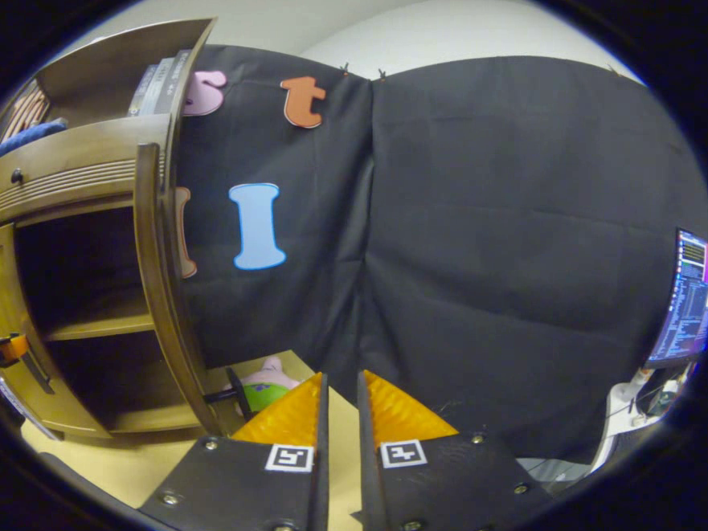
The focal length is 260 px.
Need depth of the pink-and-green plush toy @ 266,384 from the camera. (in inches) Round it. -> Around 22 inches.
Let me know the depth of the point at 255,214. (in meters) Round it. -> Around 0.74 meters.
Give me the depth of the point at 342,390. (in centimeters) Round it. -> Around 112 centimeters.
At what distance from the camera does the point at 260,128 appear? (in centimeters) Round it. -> Around 68 centimeters.
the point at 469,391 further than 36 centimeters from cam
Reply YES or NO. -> YES.
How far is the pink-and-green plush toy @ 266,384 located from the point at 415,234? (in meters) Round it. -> Around 0.69 meters.
